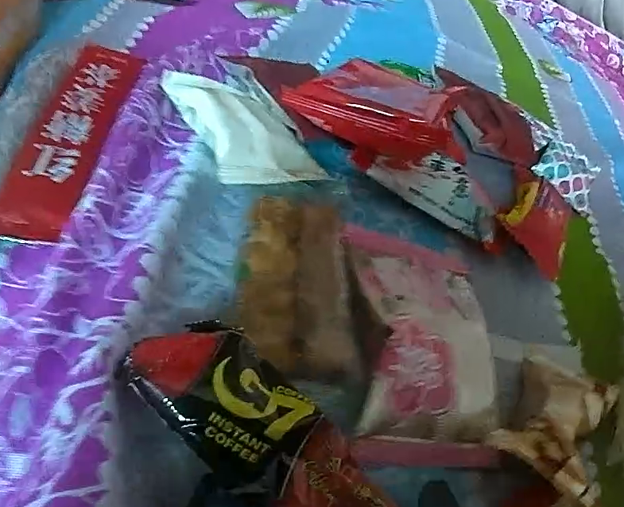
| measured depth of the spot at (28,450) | 4 inches |
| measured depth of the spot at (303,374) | 6 inches |
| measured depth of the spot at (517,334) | 7 inches |
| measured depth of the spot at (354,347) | 6 inches |
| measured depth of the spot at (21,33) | 8 inches |
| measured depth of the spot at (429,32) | 15 inches |
